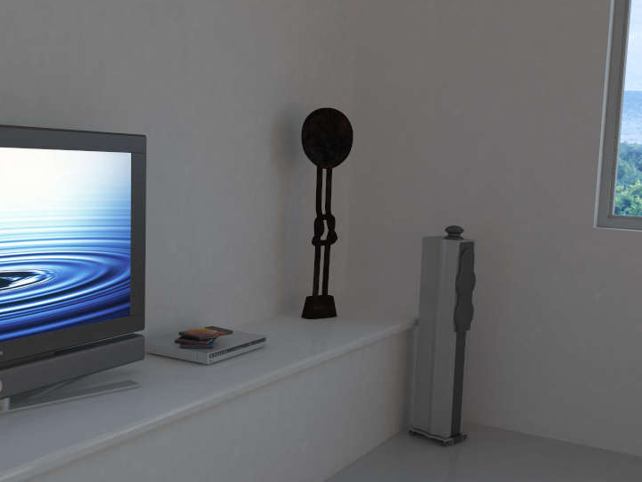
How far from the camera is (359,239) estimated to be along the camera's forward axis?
16.2ft

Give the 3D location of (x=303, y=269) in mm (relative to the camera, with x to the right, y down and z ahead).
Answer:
(-102, 165, 4558)

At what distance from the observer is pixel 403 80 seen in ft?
15.5

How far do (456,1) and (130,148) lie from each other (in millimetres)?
2381

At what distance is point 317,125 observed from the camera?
4.18 m

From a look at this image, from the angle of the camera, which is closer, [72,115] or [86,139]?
[86,139]

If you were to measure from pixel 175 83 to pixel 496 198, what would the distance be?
6.41 ft

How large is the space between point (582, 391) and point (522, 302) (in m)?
0.58

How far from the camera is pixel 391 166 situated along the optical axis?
4.80 m

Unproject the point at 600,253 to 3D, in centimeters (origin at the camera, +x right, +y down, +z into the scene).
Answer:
(150, 7, 421)

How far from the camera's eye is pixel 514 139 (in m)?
4.40

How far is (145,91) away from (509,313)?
7.79 feet

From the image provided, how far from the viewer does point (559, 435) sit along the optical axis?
4381 mm

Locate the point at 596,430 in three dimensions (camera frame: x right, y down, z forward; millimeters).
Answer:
(1512, 1037, 4276)

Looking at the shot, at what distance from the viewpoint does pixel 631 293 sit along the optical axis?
13.6 feet

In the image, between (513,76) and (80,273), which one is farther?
(513,76)

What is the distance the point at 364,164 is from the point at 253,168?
1.04 metres

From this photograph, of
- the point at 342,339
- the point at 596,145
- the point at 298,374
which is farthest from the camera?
the point at 596,145

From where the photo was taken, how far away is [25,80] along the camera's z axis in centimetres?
283

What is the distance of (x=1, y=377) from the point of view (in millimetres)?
2542

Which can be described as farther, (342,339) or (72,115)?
(342,339)

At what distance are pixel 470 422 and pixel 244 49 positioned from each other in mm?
2478

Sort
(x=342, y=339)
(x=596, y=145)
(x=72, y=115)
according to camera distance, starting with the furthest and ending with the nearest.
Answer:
(x=596, y=145), (x=342, y=339), (x=72, y=115)
